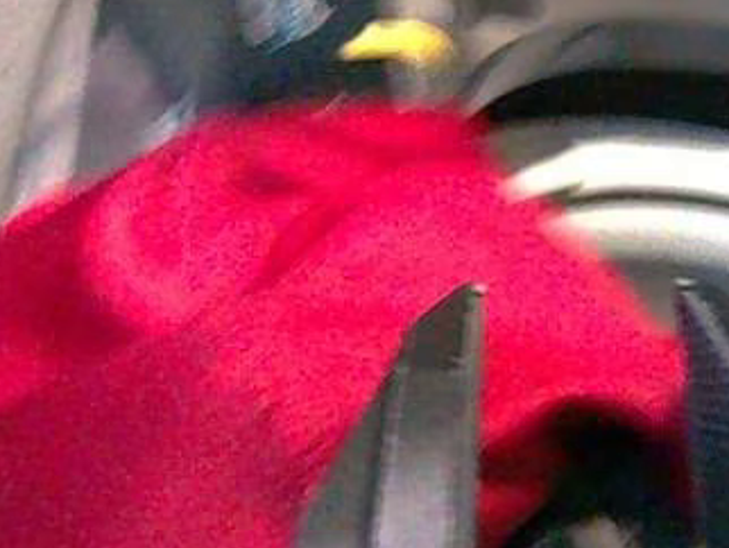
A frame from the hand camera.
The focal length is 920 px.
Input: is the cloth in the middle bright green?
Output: no, it's pinkish red
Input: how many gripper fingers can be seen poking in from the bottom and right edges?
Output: there are two gripper fingers in view.
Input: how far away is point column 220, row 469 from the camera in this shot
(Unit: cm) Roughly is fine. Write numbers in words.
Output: ten centimetres
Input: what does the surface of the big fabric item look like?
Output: it looks soft and slightly fuzzy, with a few folds and a speckled grain.
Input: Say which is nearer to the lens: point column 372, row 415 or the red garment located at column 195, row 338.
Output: point column 372, row 415
